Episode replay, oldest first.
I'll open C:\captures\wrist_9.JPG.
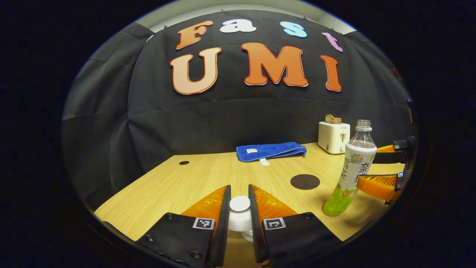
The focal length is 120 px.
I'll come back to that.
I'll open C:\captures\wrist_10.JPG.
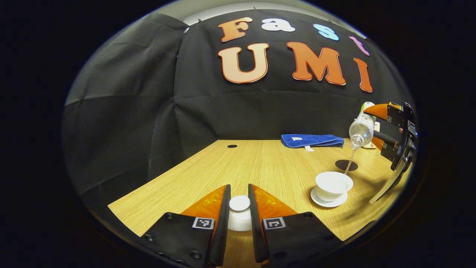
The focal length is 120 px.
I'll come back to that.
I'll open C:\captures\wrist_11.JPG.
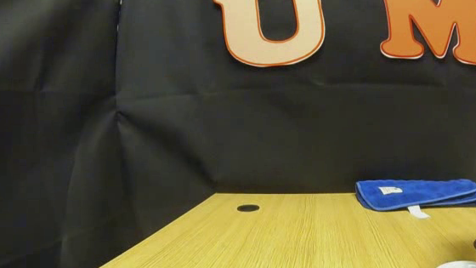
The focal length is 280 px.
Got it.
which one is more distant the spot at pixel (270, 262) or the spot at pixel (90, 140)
The spot at pixel (90, 140)
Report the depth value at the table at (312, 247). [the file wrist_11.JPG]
40 cm
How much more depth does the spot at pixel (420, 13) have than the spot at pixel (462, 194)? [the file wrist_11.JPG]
7 cm
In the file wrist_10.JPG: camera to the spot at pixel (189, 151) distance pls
74 cm
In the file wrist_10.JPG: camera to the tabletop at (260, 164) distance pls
42 cm
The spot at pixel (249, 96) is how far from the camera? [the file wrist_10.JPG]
64 cm
